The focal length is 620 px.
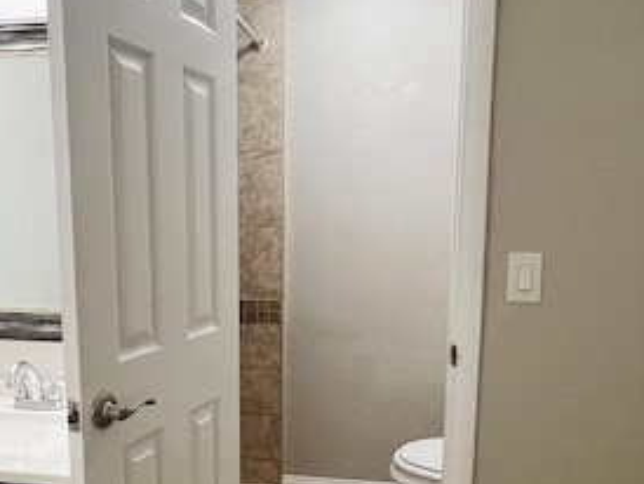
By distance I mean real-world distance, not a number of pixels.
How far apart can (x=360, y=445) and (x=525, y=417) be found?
1.25m

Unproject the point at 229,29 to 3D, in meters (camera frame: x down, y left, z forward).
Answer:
(-0.51, 0.23, 1.55)

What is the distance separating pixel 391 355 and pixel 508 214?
1.24 meters

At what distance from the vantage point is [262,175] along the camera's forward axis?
2.64m

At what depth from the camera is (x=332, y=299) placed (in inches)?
105

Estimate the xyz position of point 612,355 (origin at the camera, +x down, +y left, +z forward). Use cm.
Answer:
(29, -70, 153)

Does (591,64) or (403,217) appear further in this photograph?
(403,217)

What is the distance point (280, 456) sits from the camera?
2.66 m

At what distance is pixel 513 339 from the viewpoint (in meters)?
1.55

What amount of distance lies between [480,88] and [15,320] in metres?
1.40

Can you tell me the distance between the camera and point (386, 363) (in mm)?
2641

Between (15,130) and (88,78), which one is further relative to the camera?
(15,130)

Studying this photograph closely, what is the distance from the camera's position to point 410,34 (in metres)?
2.58

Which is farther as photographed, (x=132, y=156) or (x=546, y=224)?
(x=546, y=224)

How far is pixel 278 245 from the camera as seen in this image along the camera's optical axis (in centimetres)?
263

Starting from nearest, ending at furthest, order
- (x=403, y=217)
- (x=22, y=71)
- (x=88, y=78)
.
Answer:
(x=88, y=78), (x=22, y=71), (x=403, y=217)

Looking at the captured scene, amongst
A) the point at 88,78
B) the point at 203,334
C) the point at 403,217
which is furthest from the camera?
the point at 403,217

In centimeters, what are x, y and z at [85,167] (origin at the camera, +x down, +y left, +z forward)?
(-12, 40, 104)

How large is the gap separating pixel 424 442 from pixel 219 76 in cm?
155

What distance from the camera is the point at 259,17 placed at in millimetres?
2623

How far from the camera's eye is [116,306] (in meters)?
1.12

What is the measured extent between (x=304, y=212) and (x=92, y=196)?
1.64m

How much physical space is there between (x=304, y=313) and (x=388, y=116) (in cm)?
89
